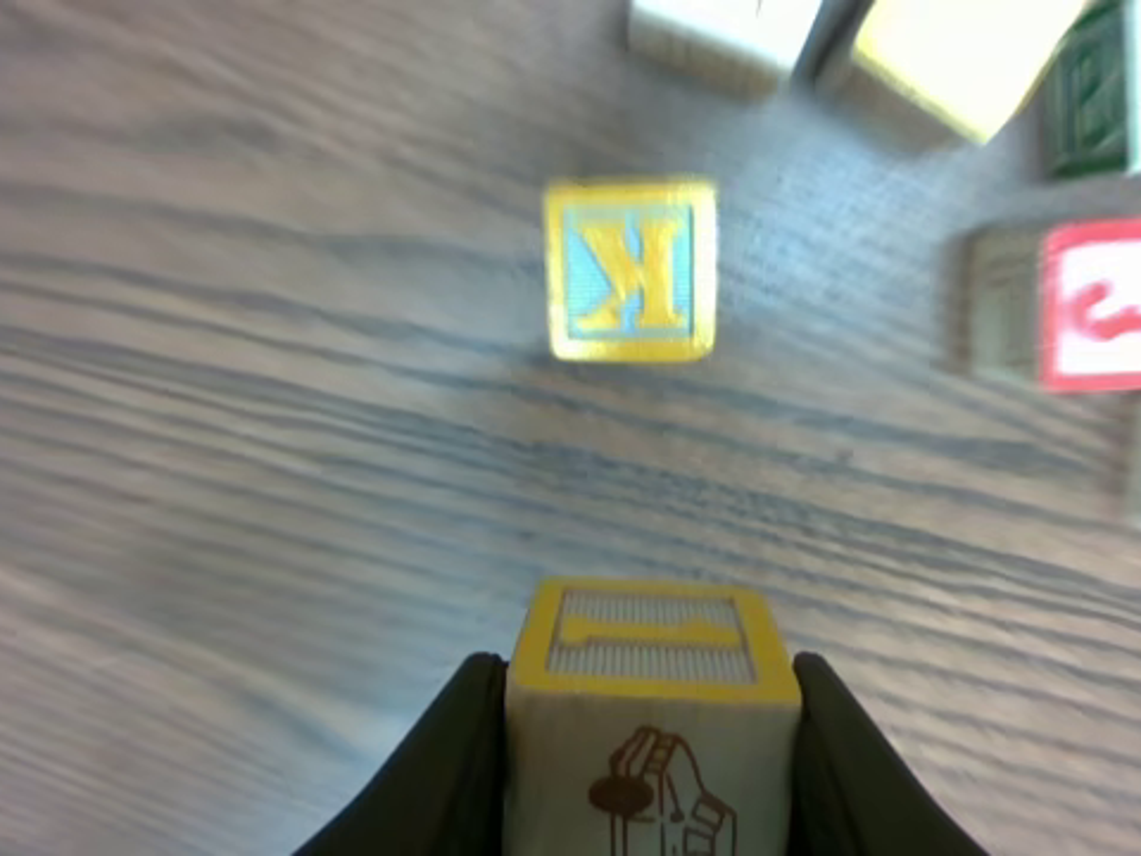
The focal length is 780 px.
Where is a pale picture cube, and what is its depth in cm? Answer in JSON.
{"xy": [1104, 293], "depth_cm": 13.4}
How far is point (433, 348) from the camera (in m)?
0.169
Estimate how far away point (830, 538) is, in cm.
17.6
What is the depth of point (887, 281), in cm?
16.4
